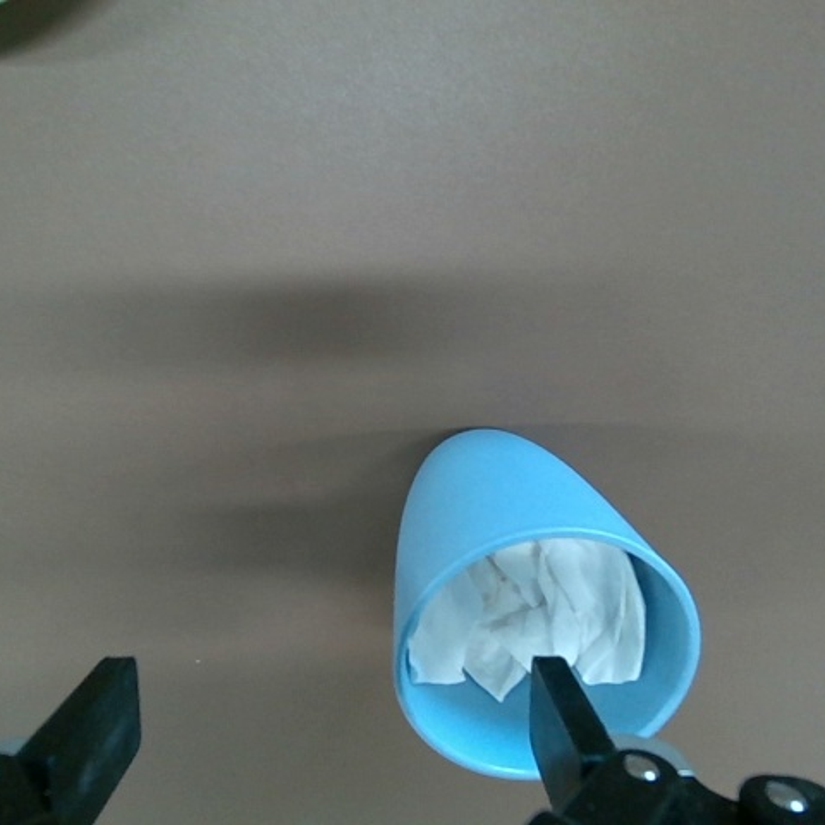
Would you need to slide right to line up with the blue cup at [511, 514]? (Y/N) Y
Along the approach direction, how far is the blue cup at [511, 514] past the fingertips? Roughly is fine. 1 centimeter or so.
